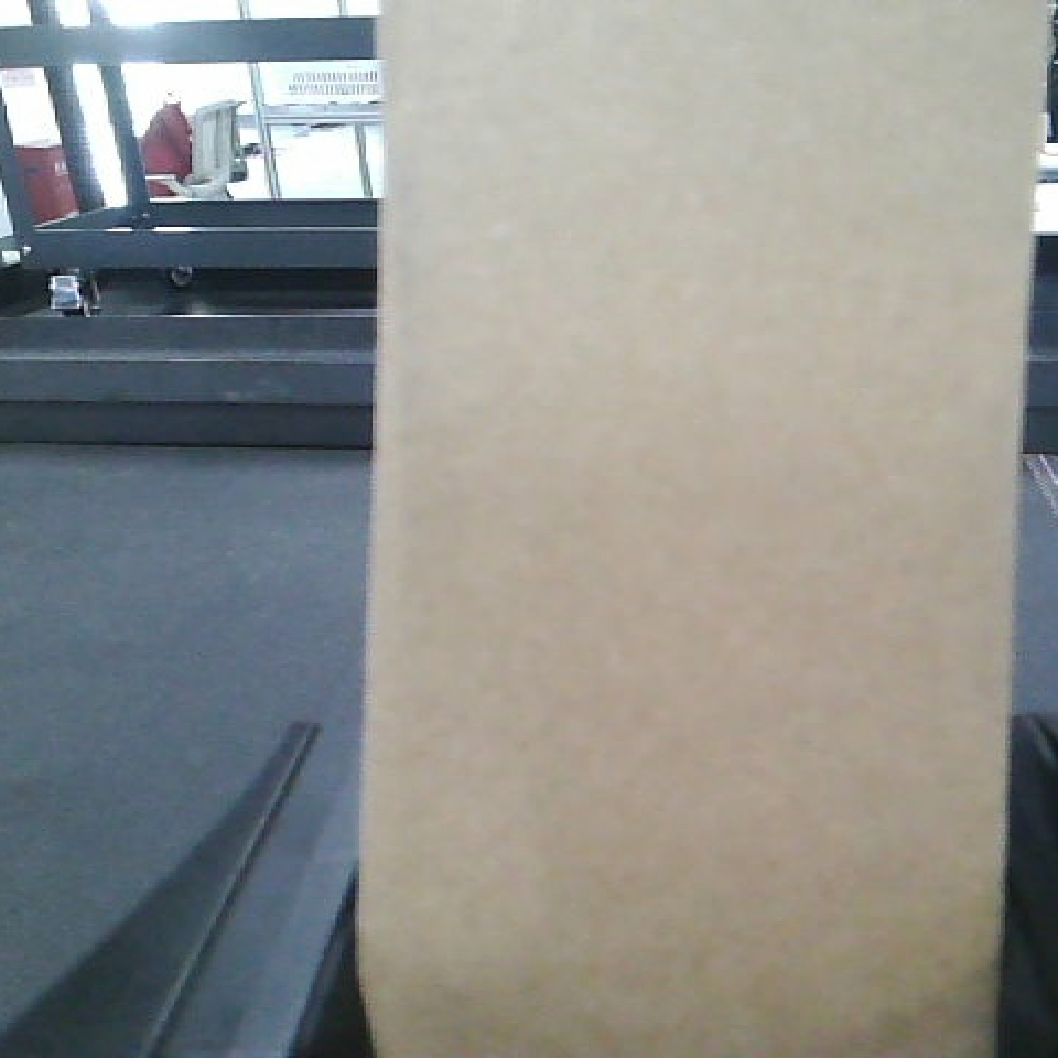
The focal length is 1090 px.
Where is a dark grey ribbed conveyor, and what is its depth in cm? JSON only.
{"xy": [133, 620], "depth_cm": 66.9}
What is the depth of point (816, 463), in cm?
7.9
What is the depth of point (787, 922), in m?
0.081
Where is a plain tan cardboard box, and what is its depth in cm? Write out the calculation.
Location: (704, 505)
Edge pixels: (373, 521), (1014, 536)
Size in the image = sqrt((1014 - 373)**2 + (536 - 521)**2) = 641 px
Physical size ~ 4.8 cm
Depth = focal length * physical size / size in the image = 1090 * 4.8 / 641 = 8.2 cm
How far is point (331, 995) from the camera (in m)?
0.076
